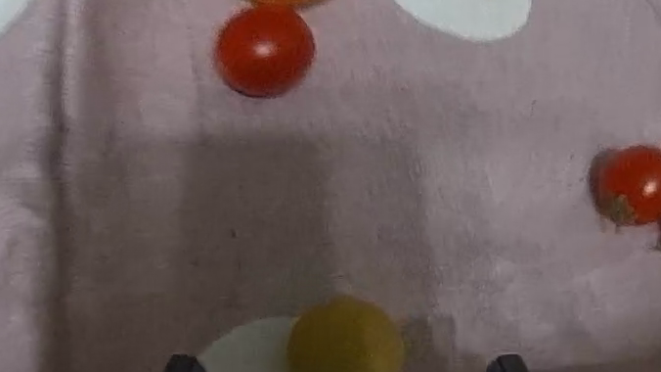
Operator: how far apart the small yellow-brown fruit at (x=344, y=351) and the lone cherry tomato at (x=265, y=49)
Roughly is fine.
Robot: roughly 9 cm
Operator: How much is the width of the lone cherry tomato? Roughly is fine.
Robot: I'd say 3 cm.
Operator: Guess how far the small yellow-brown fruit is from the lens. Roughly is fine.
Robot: Roughly 14 cm.
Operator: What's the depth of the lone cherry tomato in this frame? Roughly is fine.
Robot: 17 cm, roughly.
